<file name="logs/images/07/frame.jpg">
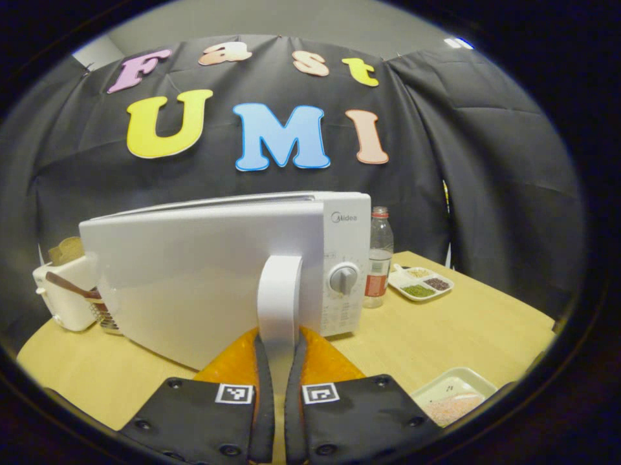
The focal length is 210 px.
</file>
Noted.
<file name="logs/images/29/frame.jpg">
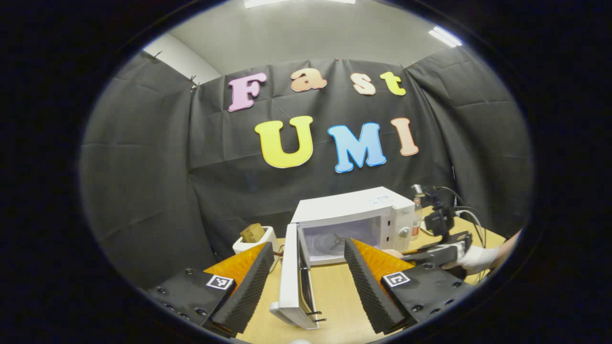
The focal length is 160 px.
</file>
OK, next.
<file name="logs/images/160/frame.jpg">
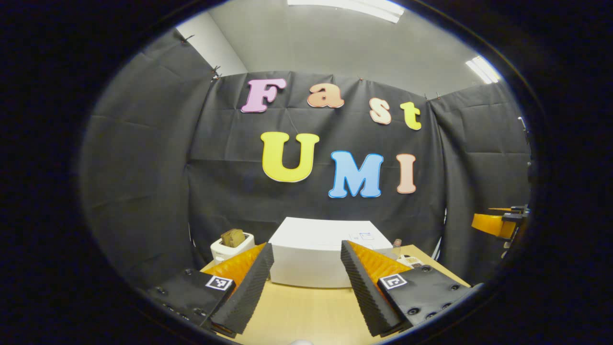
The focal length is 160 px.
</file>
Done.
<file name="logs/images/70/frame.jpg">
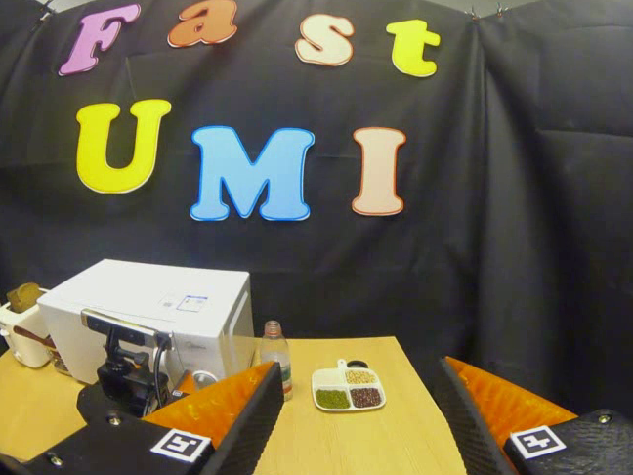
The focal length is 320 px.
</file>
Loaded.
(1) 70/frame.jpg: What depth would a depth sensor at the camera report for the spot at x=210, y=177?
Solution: ~85.0 cm
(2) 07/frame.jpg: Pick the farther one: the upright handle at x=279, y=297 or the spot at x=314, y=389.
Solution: the upright handle at x=279, y=297
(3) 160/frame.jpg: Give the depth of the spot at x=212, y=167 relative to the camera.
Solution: ~79.9 cm
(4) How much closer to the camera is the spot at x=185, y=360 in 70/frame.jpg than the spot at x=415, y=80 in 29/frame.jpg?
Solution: 45.4 cm
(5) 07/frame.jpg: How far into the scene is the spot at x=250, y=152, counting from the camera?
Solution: ~65.5 cm
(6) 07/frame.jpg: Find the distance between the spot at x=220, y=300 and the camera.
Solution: ~12.9 cm
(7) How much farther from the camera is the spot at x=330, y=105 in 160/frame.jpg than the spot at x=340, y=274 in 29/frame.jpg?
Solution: 49.7 cm
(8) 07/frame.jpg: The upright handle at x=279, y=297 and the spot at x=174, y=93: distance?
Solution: ~92.6 cm
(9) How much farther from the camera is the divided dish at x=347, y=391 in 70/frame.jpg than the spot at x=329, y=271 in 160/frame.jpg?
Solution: 16.2 cm
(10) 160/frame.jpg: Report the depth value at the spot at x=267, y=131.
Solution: ~90.0 cm
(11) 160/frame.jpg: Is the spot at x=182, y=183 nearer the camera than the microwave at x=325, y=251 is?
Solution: no
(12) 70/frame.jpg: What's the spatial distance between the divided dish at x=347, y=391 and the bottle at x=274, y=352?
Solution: ~19.9 cm
